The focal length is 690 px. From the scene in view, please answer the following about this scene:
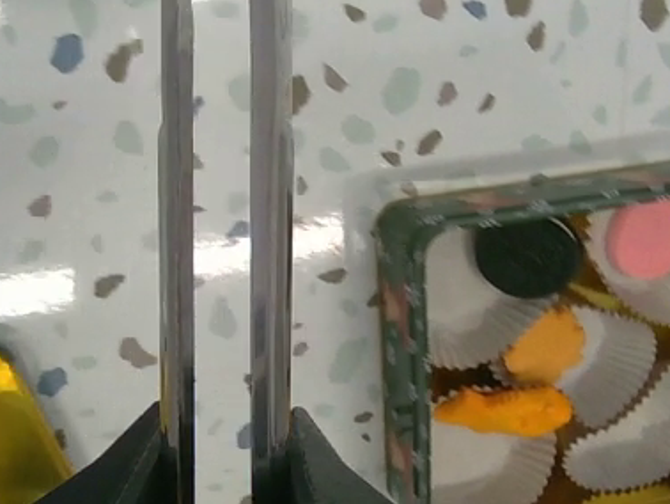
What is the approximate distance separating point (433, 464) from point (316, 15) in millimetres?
230

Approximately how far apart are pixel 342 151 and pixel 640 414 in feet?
0.758

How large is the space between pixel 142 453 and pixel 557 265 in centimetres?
25.8

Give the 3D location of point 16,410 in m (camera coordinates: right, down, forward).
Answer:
(-0.145, 0.072, 0.299)

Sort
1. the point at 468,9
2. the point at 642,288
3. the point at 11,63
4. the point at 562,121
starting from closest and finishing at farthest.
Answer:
the point at 11,63, the point at 468,9, the point at 562,121, the point at 642,288

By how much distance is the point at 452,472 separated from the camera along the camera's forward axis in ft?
1.220

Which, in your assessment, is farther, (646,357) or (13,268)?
(646,357)

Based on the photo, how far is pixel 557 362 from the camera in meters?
0.359

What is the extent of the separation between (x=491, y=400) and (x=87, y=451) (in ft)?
0.652

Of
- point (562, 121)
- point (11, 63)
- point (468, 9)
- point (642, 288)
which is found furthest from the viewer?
point (642, 288)

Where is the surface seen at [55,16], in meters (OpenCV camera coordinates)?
(-0.111, -0.093, 0.270)

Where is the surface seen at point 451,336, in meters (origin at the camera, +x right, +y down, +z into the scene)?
(0.056, 0.041, 0.342)

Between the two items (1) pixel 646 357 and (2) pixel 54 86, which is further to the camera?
(1) pixel 646 357

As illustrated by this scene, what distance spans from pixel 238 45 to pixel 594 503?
11.58 inches

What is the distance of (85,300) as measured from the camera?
30.1 cm

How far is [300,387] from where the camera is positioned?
343mm

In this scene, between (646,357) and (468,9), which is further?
(646,357)

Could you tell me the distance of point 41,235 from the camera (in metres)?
0.289

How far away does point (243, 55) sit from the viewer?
0.295 meters

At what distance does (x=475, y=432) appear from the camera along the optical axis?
1.201 ft

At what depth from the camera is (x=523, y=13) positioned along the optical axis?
327 millimetres

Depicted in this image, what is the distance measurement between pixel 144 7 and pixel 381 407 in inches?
8.71

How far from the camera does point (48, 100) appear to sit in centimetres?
27.7
